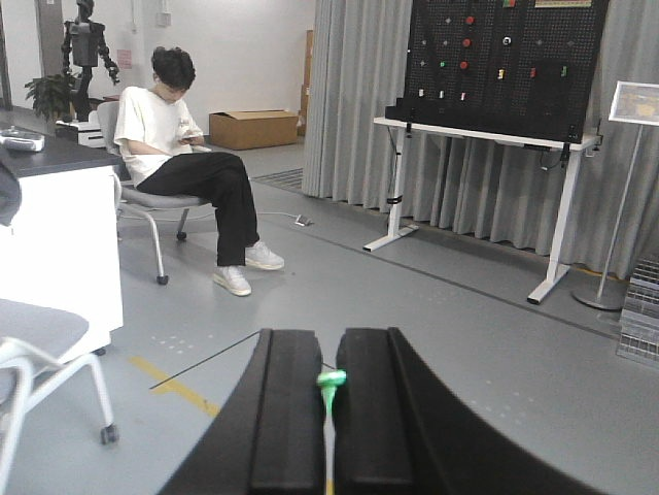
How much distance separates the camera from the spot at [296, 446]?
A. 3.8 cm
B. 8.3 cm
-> B.
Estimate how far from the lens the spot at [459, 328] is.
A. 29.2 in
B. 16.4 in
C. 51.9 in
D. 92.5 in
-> D.
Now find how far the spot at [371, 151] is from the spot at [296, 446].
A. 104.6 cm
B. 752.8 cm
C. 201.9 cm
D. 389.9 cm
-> D.
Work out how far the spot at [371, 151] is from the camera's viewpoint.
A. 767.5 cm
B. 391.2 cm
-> B.
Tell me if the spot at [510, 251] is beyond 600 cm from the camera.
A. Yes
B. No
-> B.
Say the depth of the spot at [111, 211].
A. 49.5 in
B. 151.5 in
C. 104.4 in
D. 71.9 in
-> D.
